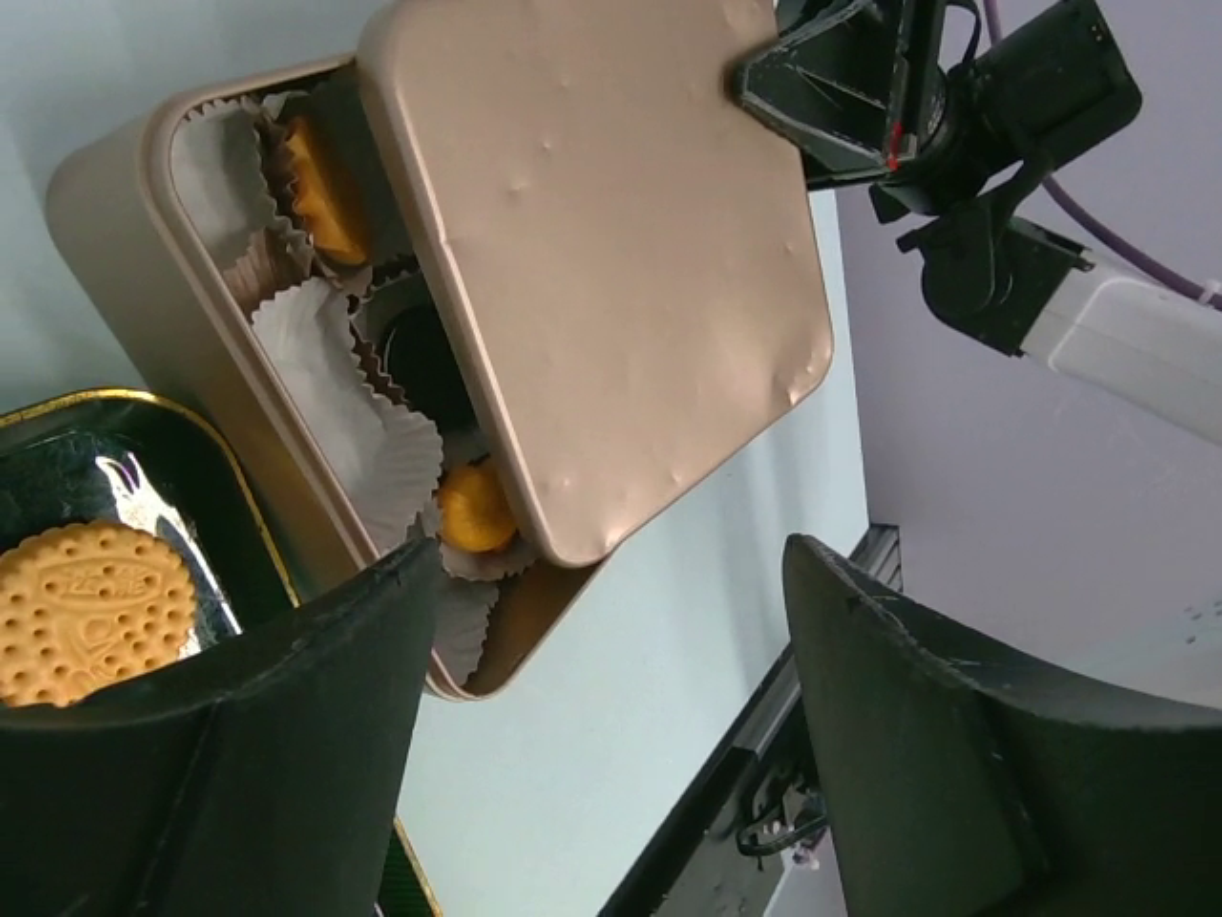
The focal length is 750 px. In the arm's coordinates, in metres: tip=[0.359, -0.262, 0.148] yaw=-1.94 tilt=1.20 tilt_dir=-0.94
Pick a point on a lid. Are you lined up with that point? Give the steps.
Lid: pixel (613, 234)
Spot straight below the gripper: (340, 535)
Gap right in the picture: about 0.074 m
Gap up in the picture: about 0.094 m
Picture right, in the arm's axes = (cos(yaw), sin(yaw)) = (cos(-1.94), sin(-1.94)) = (-0.361, -0.933)
Picture up, in the arm's axes = (-sin(yaw), cos(yaw)) = (0.933, -0.361)
Move = gap right * picture right + gap up * picture up = 0.074 * (-0.361, -0.933) + 0.094 * (0.933, -0.361) = (0.061, -0.103) m
Target = tip + move = (0.359, -0.262) + (0.061, -0.103) = (0.420, -0.365) m
Distance to move = sqrt(0.061^2 + (-0.103)^2) = 0.120 m
Lined up (within 0.02 m)? 0.120 >= 0.02, so no
